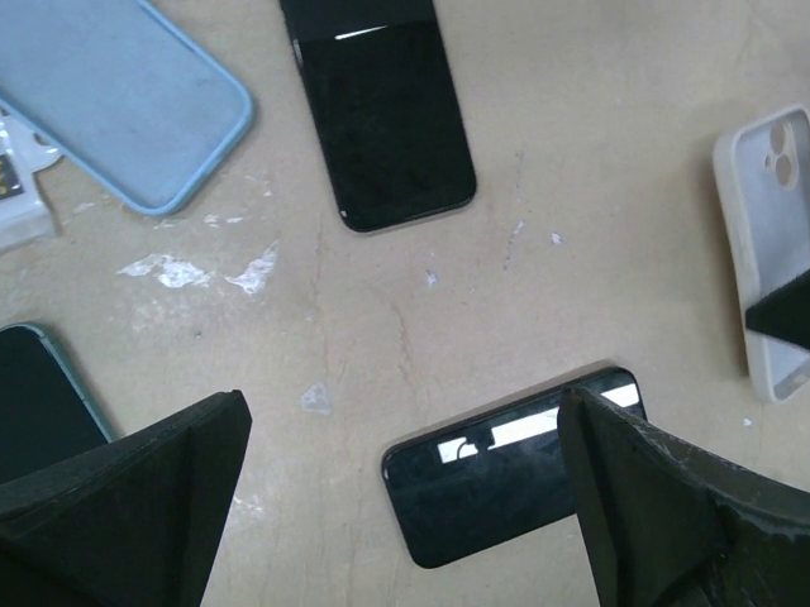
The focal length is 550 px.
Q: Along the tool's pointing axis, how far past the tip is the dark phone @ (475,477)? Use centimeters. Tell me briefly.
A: Around 4.8 cm to go.
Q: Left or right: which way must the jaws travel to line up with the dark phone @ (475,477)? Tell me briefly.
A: For the dark phone @ (475,477), it's right.
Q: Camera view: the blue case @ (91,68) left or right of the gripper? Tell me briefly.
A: Left for the blue case.
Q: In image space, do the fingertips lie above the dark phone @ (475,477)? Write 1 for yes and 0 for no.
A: 1.
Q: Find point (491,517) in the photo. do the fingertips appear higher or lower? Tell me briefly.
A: In the photo, the fingertips appear higher than point (491,517).
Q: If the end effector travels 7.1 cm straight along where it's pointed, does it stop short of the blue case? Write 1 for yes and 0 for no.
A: 1
